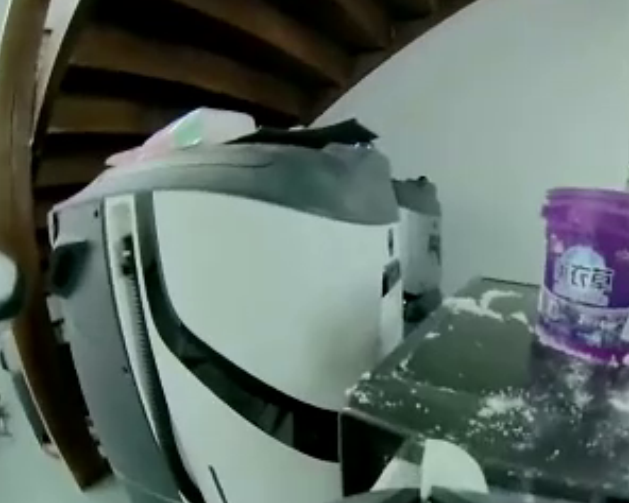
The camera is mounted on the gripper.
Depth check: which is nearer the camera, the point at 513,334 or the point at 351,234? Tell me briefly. I'd say the point at 513,334.
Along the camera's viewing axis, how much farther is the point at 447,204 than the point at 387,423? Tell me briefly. by 1.284m
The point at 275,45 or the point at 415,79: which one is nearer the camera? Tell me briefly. the point at 275,45
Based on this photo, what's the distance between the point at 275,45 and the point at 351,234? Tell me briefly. About 1.153m, straight-line.
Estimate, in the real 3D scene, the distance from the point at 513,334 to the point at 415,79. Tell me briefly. About 1.521m, straight-line.
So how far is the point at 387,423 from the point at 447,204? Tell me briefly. Roughly 1.449m.
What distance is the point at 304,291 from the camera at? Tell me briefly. Close to 0.428m.
